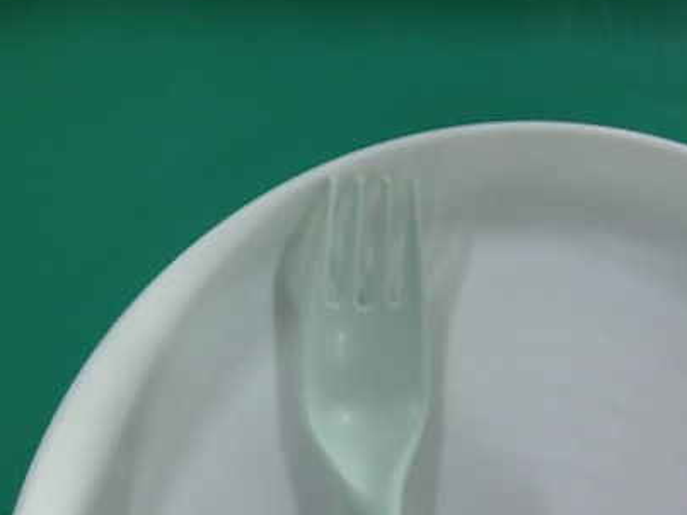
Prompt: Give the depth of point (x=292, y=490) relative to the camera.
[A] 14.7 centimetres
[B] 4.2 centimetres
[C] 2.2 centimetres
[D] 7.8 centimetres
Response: [A]

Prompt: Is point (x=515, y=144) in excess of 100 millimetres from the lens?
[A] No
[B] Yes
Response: [B]

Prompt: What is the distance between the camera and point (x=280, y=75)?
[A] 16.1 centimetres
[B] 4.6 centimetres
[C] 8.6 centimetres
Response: [A]

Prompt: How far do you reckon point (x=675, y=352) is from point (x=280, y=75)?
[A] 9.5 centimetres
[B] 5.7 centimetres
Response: [A]

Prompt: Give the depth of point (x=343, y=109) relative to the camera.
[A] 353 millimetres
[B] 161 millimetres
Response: [B]

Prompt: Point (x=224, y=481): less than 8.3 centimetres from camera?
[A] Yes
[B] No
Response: [B]

